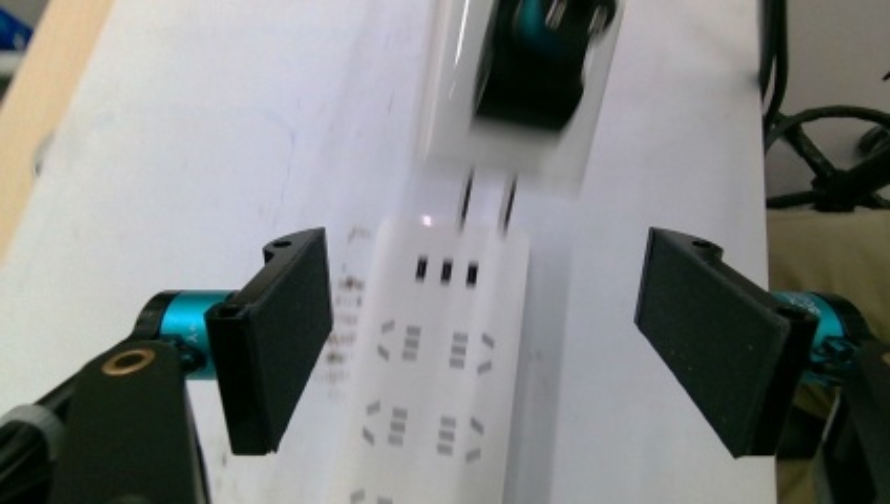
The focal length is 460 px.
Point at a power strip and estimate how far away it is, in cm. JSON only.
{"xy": [420, 454], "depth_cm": 22.4}
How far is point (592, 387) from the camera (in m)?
0.249
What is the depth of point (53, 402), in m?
0.064
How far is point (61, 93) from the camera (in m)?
0.366
